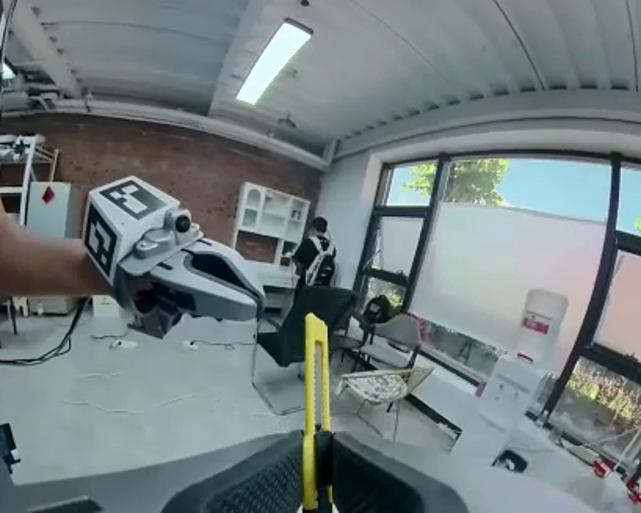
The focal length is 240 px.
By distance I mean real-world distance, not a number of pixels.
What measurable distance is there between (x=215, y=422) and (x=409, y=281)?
2.854 metres

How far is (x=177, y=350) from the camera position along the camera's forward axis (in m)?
2.302

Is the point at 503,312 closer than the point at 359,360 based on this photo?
Yes

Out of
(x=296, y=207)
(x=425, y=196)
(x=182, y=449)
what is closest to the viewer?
(x=182, y=449)

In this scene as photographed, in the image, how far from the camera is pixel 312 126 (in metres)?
4.014

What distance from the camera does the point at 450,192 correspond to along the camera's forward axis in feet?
9.792

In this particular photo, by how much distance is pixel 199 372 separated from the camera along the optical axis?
2.000m

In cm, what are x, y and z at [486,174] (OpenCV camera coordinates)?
(198.8, -106.8, 258.3)

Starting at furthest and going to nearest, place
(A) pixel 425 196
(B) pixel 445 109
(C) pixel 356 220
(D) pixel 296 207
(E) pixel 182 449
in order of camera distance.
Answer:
(D) pixel 296 207 > (C) pixel 356 220 > (A) pixel 425 196 > (B) pixel 445 109 > (E) pixel 182 449

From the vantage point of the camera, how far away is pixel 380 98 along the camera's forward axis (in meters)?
2.858

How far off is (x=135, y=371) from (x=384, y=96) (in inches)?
161.50

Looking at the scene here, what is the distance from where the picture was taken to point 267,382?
2.133 m

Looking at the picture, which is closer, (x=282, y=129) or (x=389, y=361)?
(x=389, y=361)

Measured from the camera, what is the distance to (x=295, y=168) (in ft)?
15.109

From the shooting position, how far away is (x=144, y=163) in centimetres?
332.7

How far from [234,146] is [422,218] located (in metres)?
3.323

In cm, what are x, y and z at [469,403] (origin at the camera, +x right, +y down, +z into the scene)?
(143.9, 131.9, 173.6)

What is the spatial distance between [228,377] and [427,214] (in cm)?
317.2

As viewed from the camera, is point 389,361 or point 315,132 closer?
point 389,361

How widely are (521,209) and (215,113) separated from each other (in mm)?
4371

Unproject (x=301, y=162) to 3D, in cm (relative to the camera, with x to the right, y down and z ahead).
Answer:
(-35.8, -185.0, 465.0)

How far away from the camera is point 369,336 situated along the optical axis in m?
2.736

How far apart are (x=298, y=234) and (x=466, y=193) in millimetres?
2845
